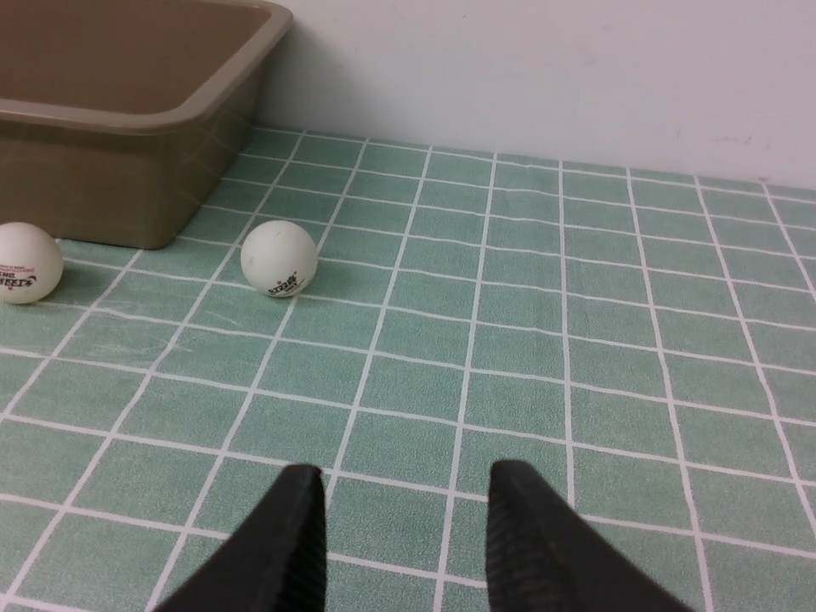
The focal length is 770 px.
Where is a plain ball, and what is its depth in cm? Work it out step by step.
Pixel: (17, 253)
Edge pixels: (18, 223), (18, 303)
Apparent size = 303 - 223 = 80 px
True size ≈ 3.9 cm
Distance from the camera = focal length · true size / apparent size = 770 · 3.9 / 80 = 37.5 cm
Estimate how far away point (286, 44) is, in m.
0.558
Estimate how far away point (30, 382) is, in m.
0.349
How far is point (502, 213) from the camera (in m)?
0.507
